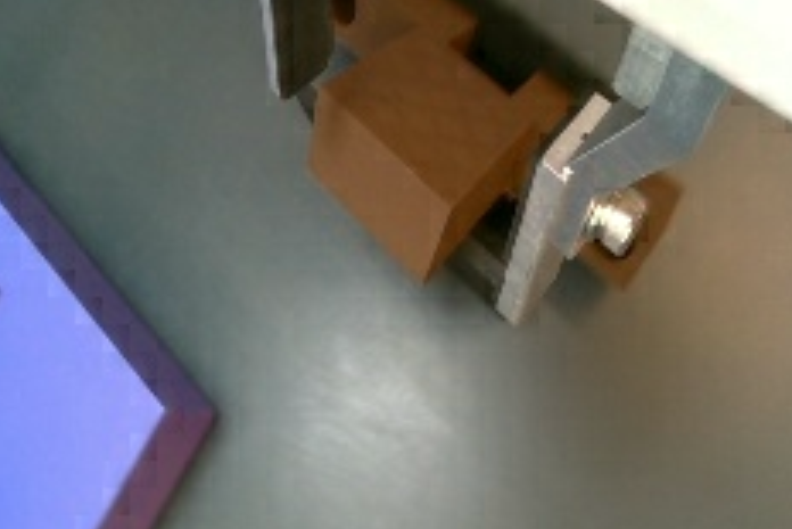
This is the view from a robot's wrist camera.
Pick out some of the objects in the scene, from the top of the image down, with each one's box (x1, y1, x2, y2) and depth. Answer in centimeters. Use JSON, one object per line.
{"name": "brown block", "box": [311, 31, 570, 280], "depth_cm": 19.3}
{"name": "brown block", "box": [580, 174, 683, 290], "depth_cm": 21.7}

